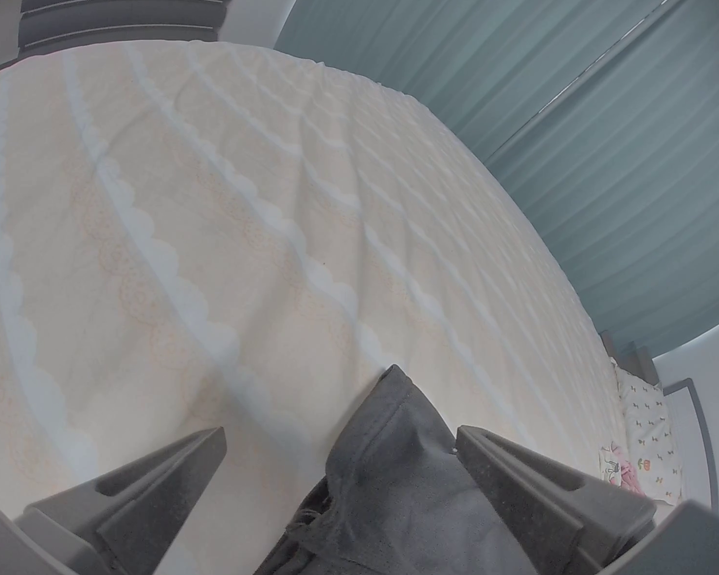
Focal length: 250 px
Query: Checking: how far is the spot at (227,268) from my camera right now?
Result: 5.0in.
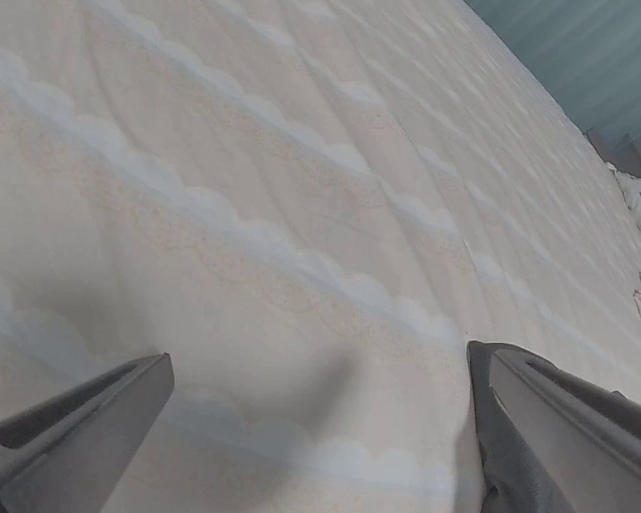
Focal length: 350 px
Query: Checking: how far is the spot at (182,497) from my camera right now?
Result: 3.9in.
